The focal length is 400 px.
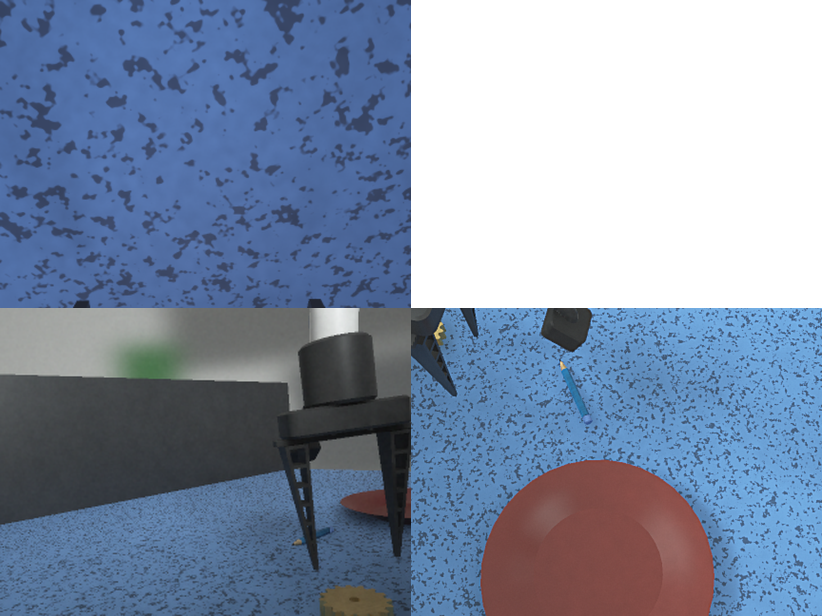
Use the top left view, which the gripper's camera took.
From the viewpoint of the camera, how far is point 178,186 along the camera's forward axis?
0.447ft

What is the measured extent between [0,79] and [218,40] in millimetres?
62

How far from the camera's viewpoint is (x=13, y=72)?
0.372 feet

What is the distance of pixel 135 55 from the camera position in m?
0.113

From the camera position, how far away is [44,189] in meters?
0.133

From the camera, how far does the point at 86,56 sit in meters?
0.113

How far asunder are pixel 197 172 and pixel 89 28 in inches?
2.16

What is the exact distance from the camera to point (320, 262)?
6.24 inches

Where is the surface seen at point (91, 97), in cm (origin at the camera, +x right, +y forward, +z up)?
(-3.3, 11.9, 1.7)

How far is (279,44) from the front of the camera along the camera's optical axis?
114mm

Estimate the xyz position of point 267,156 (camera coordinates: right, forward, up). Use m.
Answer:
(0.020, 0.132, -0.001)

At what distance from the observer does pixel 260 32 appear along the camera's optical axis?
0.112 m

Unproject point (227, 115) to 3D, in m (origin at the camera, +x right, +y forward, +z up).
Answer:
(0.007, 0.124, 0.012)

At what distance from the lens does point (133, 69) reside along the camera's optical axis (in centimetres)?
11.5
